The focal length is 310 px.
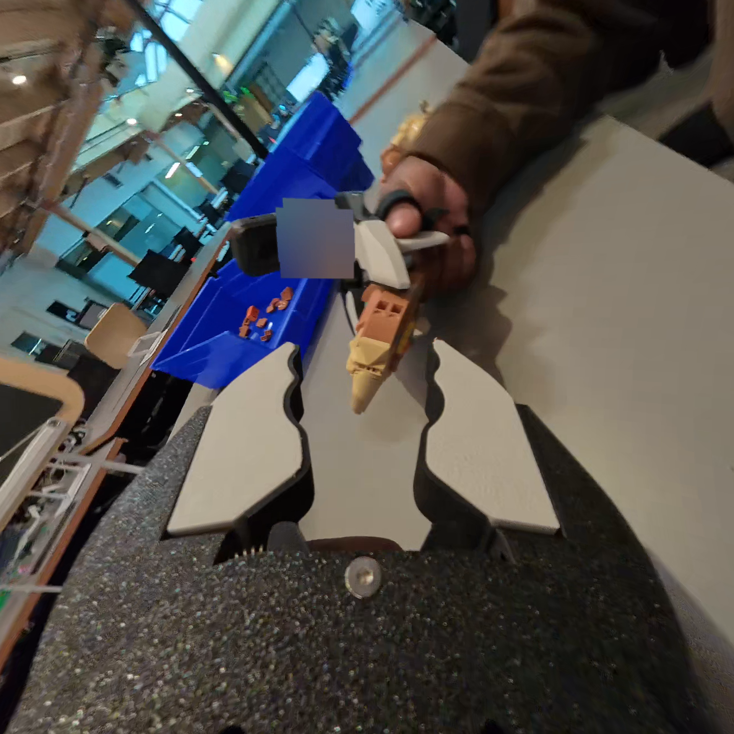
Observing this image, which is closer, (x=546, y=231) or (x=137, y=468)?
(x=546, y=231)

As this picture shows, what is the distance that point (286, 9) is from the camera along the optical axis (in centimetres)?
435.4

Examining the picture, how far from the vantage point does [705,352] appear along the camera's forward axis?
5.97 inches

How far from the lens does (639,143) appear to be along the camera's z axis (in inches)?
9.66

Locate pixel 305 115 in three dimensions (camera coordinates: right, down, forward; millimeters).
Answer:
(-129, -527, 645)

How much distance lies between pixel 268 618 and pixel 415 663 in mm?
22

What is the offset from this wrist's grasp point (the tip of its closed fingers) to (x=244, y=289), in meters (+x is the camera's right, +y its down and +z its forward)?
(-0.236, -0.142, 0.453)

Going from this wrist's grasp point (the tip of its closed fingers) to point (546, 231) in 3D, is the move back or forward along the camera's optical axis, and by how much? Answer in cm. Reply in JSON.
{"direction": "forward", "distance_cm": 11.4}

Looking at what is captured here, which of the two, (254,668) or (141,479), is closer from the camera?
(254,668)

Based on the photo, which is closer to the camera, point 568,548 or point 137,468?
point 568,548

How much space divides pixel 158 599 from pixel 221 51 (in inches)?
280.80

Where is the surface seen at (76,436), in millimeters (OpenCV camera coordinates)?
(-1555, 372, 1649)

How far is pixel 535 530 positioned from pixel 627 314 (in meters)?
0.185

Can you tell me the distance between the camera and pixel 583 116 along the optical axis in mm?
304

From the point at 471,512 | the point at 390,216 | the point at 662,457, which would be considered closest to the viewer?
the point at 471,512

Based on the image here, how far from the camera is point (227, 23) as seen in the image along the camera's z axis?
4.562 metres

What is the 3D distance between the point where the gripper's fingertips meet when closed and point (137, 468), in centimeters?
48.7

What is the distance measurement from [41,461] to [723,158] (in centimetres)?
79.4

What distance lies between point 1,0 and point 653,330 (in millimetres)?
6200

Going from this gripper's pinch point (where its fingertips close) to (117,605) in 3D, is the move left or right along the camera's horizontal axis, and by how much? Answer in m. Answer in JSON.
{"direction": "left", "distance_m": 0.040}

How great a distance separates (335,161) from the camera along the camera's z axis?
0.632 metres

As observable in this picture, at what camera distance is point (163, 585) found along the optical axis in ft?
0.172

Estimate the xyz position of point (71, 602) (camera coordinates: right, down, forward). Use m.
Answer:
(-0.048, 0.038, 0.050)

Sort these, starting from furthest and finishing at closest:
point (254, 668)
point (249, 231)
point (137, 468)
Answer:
1. point (137, 468)
2. point (249, 231)
3. point (254, 668)

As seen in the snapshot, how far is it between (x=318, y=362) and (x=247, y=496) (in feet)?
1.050

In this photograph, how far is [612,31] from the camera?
0.261 meters

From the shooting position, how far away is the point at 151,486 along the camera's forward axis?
0.224 feet
